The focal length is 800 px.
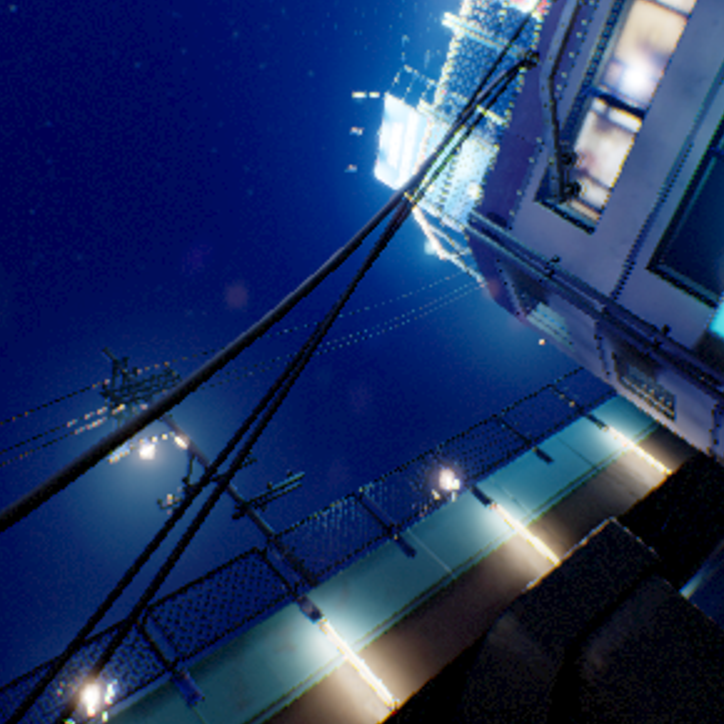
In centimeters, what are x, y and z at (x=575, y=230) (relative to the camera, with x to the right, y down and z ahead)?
(475, -295, 1725)

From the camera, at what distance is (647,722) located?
1404 centimetres

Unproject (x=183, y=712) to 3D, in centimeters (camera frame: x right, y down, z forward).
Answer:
(-270, 532, 1294)

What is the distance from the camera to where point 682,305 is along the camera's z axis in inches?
630

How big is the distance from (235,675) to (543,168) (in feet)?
38.7

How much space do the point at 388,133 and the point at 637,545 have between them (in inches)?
496

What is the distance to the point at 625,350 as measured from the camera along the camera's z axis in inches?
683

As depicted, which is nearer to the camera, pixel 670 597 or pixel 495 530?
pixel 670 597

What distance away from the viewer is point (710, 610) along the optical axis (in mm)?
56790

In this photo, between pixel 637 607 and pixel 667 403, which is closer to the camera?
pixel 637 607

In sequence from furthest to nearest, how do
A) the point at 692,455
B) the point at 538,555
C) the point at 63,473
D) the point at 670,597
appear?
the point at 692,455 → the point at 538,555 → the point at 670,597 → the point at 63,473

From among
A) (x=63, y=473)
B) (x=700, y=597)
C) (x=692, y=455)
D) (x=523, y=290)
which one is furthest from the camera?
(x=700, y=597)

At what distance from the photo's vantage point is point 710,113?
14.5 meters

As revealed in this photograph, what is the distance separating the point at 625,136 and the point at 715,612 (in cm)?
4959

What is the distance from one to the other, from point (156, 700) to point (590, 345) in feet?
39.4

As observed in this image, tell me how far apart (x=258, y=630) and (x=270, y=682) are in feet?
3.16

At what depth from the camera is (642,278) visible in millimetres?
16461

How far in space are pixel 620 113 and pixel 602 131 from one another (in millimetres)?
539

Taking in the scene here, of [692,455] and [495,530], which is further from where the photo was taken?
[692,455]

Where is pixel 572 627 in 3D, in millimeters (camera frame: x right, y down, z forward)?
(3890, 4752, 14927)

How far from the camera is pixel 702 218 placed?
623 inches

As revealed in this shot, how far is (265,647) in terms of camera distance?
1410 cm

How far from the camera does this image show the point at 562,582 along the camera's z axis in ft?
51.5
